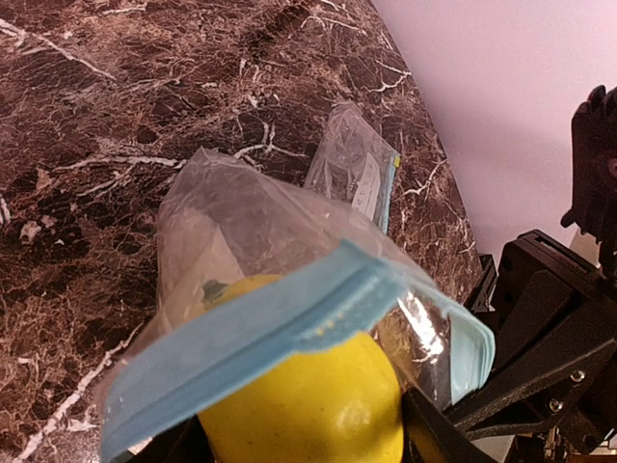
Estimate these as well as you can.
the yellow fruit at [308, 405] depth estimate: 67 mm.
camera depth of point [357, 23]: 460 mm.
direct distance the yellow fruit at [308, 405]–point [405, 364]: 36 mm.
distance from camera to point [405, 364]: 88 mm.
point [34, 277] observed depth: 161 mm.
